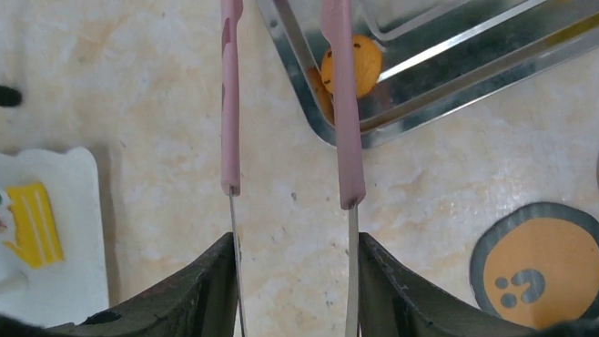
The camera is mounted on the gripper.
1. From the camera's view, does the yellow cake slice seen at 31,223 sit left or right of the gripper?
Left.
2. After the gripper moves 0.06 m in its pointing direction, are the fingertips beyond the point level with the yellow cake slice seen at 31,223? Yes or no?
No.
